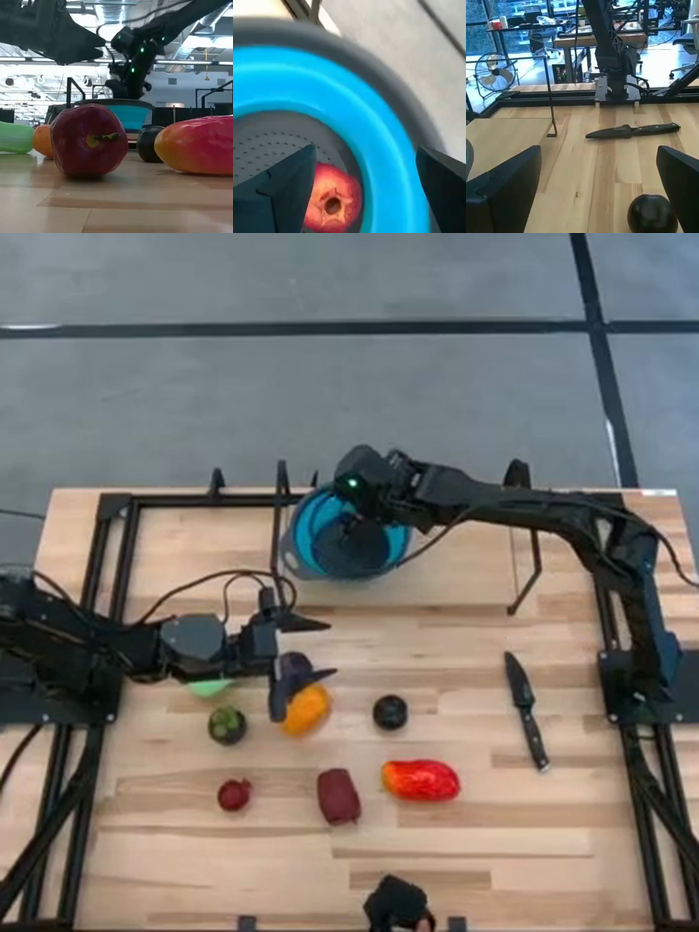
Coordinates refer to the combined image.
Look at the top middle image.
- L/R of the red fruit near (330, 198) w.r.t. gripper: left
- Hand cam up/down from the tool axis for the red fruit near (330, 198): down
- camera range to the red fruit near (330, 198): 15.9 cm
